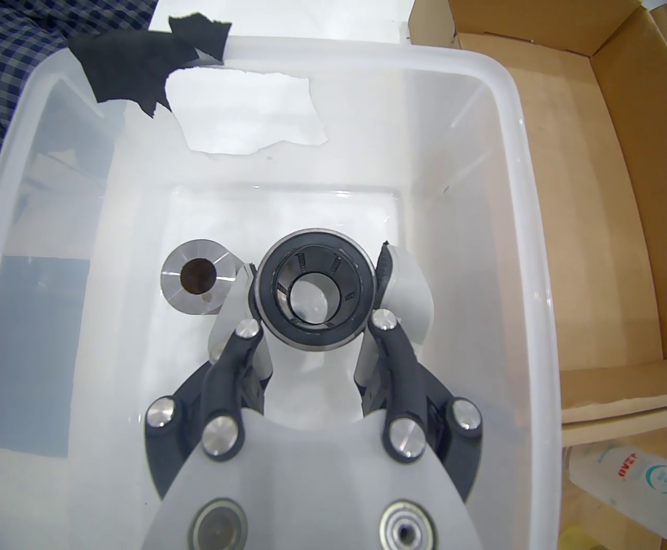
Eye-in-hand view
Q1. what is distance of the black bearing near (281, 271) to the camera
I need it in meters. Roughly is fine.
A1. About 0.11 meters

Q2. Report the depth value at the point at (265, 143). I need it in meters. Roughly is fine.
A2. About 0.14 meters

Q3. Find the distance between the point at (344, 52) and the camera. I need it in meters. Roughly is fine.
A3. About 0.09 meters

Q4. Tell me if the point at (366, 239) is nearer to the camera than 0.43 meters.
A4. Yep

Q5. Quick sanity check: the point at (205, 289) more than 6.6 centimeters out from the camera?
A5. Yep

